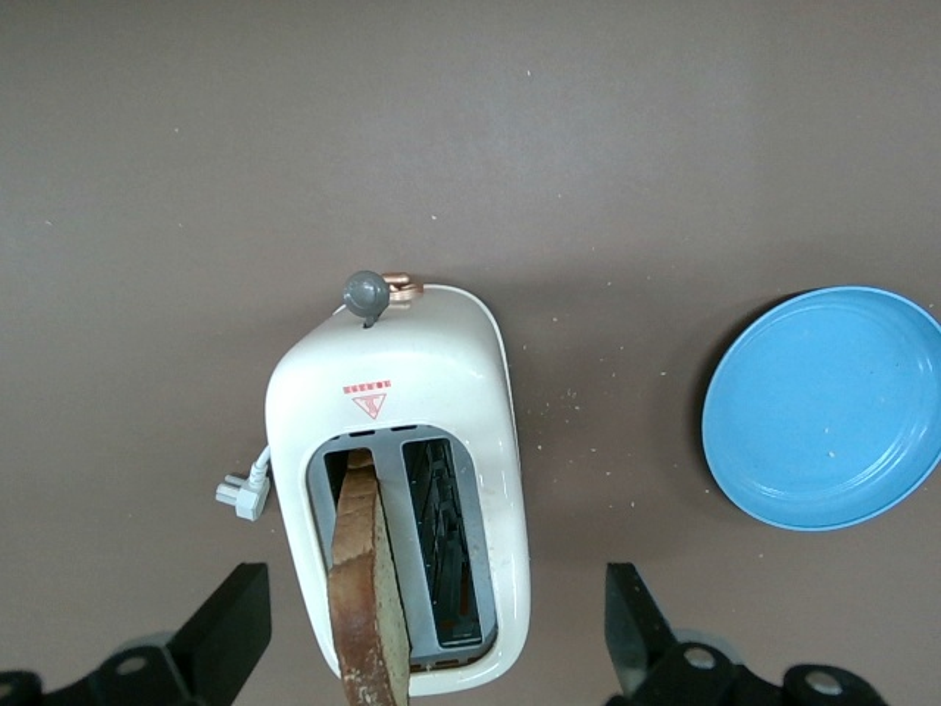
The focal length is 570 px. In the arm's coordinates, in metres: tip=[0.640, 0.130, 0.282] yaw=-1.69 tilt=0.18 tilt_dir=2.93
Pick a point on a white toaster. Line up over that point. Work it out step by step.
White toaster: pixel (409, 389)
Going straight down, the gripper lands at: (458, 415)
Error right in the picture ≈ -0.024 m
Error up in the picture ≈ 0.014 m
Picture right, in the arm's axes = (cos(yaw), sin(yaw)) = (cos(-1.69), sin(-1.69)) = (-0.119, -0.993)
Picture up, in the arm's axes = (-sin(yaw), cos(yaw)) = (0.993, -0.119)
Move = error right · picture right + error up · picture up = -0.024 · (-0.119, -0.993) + 0.014 · (0.993, -0.119) = (0.017, 0.022) m
Target = tip + move = (0.640, 0.130) + (0.017, 0.022) = (0.657, 0.152) m
Length of the move = √(0.017² + 0.022²) = 0.028 m
Lined up before the move (within 0.02 m)? 0.028 ≥ 0.02, so no
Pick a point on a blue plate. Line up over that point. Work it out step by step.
Blue plate: pixel (821, 415)
Going straight down, the gripper lands at: (458, 415)
Error right in the picture ≈ 0.284 m
Error up in the picture ≈ -0.067 m
Picture right, in the arm's axes = (cos(yaw), sin(yaw)) = (cos(-1.69), sin(-1.69)) = (-0.119, -0.993)
Picture up, in the arm's axes = (-sin(yaw), cos(yaw)) = (0.993, -0.119)
Move = error right · picture right + error up · picture up = 0.284 · (-0.119, -0.993) + (-0.067) · (0.993, -0.119) = (-0.100, -0.274) m
Target = tip + move = (0.640, 0.130) + (-0.100, -0.274) = (0.540, -0.144) m
Length of the move = √((-0.100)² + (-0.274)²) = 0.292 m
Lined up before the move (within 0.02 m)? 0.292 ≥ 0.02, so no
